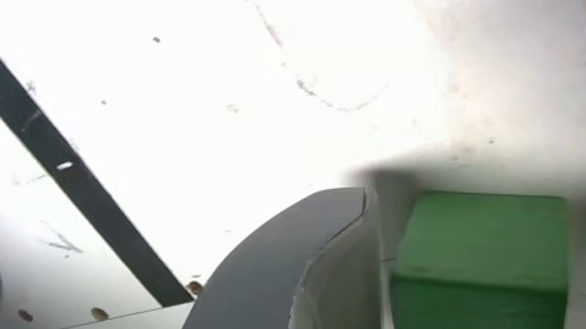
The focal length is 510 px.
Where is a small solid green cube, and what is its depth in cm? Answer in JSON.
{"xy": [477, 286], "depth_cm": 11.3}
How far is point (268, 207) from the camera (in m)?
0.169
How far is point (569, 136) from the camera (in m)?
0.128
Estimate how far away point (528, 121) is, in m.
0.129
